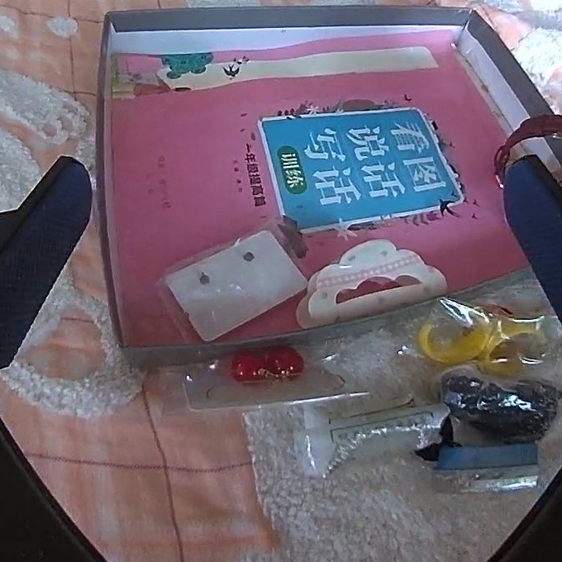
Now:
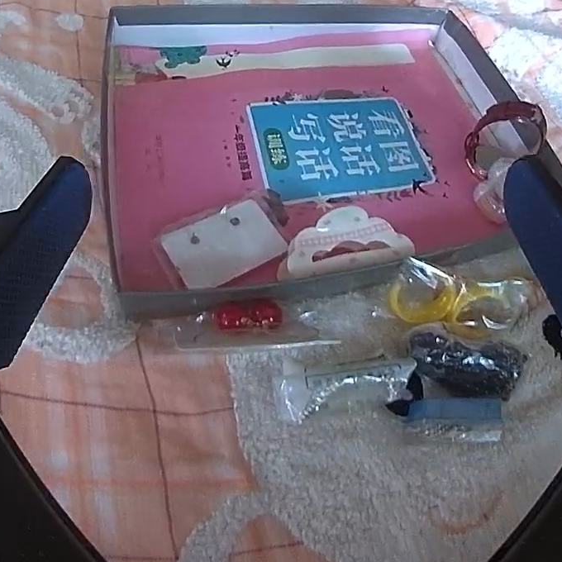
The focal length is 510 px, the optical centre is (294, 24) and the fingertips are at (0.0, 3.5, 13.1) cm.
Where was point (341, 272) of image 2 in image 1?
[368, 316]
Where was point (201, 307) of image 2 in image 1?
[213, 355]
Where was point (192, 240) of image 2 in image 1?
[201, 279]
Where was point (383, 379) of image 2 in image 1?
[413, 428]
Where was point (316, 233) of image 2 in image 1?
[339, 271]
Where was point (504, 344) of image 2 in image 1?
[539, 381]
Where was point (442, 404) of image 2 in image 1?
[477, 453]
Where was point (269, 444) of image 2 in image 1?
[290, 498]
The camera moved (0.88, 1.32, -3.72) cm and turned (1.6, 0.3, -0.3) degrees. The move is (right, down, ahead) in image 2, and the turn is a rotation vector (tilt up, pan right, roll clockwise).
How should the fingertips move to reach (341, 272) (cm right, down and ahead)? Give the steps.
Match in image 1: (368, 316)
Lens distortion: too large to triangulate
Estimated depth ≈ 24.1 cm
Right of the camera ≈ 2.5 cm
Down from the camera ≈ 12.8 cm
Offset = (right, down, depth) - fingertips = (2.5, 12.8, 24.1) - (0.0, 3.5, 13.1) = (2.5, 9.3, 11.0) cm
Would the fingertips close on that exact spot? no
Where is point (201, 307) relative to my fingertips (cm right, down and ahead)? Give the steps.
Match in image 1: (213, 355)
Lens distortion: too large to triangulate
Estimated depth ≈ 22.8 cm
Right of the camera ≈ -4.7 cm
Down from the camera ≈ 14.4 cm
Offset = (right, down, depth) - fingertips = (-4.7, 14.4, 22.8) - (0.0, 3.5, 13.1) = (-4.7, 10.9, 9.7) cm
Would the fingertips close on that exact spot? no
